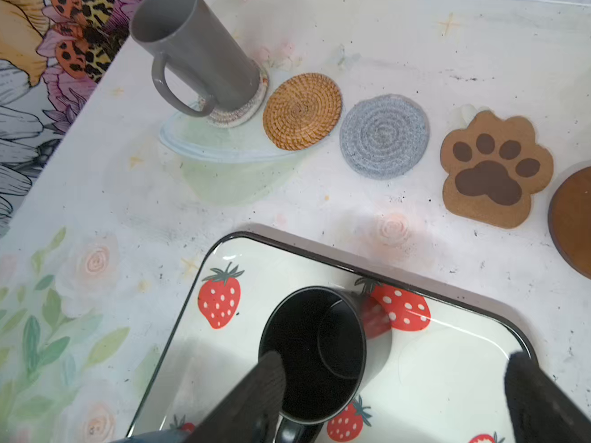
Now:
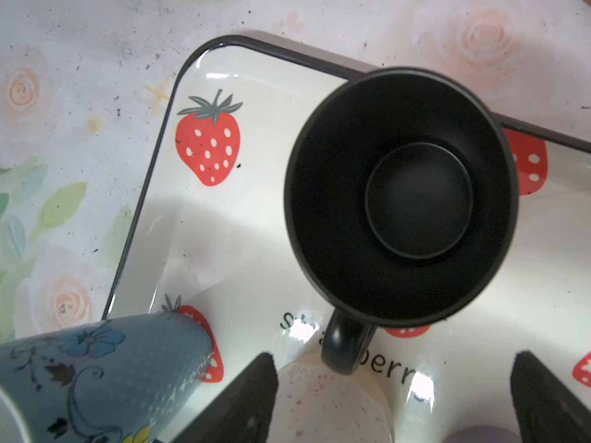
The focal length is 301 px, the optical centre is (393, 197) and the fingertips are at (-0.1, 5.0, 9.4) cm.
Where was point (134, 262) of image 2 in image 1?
[156, 389]
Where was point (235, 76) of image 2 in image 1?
[240, 255]
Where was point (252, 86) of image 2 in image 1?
[251, 260]
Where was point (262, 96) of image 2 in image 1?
[256, 266]
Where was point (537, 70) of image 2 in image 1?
[423, 249]
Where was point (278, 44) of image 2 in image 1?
[269, 236]
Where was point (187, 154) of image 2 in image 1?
[204, 306]
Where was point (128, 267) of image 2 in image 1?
[151, 393]
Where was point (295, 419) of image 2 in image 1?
out of view
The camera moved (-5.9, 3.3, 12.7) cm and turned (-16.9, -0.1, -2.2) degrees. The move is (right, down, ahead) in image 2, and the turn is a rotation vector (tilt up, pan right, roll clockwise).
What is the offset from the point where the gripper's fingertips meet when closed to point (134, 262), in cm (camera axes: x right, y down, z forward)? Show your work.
Match in image 1: (156, 389)
Lens distortion: small, but non-square pixels can throw off triangulation
Depth ≈ 21.8 cm
Right of the camera ≈ -18.8 cm
Down from the camera ≈ 4.3 cm
Offset = (right, down, depth) − fingertips = (-18.8, 4.3, 21.8) − (-0.1, 5.0, 9.4) = (-18.7, -0.7, 12.4) cm
If I closed now, would that point be between the fingertips? no
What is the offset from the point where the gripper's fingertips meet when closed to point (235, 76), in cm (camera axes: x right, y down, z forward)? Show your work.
Match in image 1: (240, 255)
Lens distortion: small, but non-square pixels can throw off triangulation
Depth ≈ 21.5 cm
Right of the camera ≈ -11.4 cm
Down from the camera ≈ -8.2 cm
Offset = (right, down, depth) − fingertips = (-11.4, -8.2, 21.5) − (-0.1, 5.0, 9.4) = (-11.3, -13.2, 12.1) cm
If I closed now, would that point be between the fingertips? no
